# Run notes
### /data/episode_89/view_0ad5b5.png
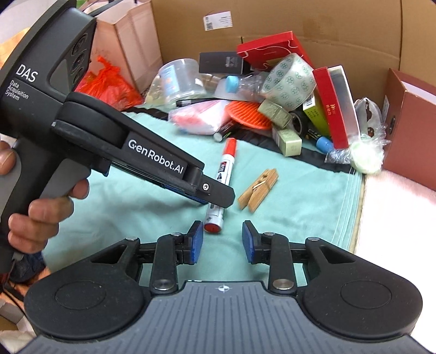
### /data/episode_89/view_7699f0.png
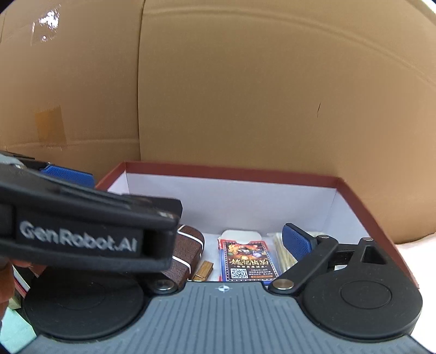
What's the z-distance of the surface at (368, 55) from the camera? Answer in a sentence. The camera's distance to the surface at (368, 55) comes out to 14.9 cm.
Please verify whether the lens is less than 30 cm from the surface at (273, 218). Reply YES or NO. YES
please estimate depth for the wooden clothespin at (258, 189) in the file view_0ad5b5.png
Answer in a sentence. The z-distance from the camera to the wooden clothespin at (258, 189) in the file view_0ad5b5.png is 19.4 cm.
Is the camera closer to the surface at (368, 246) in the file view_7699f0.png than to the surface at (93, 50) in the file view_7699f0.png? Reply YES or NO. YES
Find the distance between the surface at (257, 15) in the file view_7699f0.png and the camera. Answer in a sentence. In camera coordinates, the surface at (257, 15) in the file view_7699f0.png has a depth of 15.0 cm.
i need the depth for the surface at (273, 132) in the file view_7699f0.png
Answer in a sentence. Along the camera's viewing axis, the surface at (273, 132) in the file view_7699f0.png is 20.2 cm out.
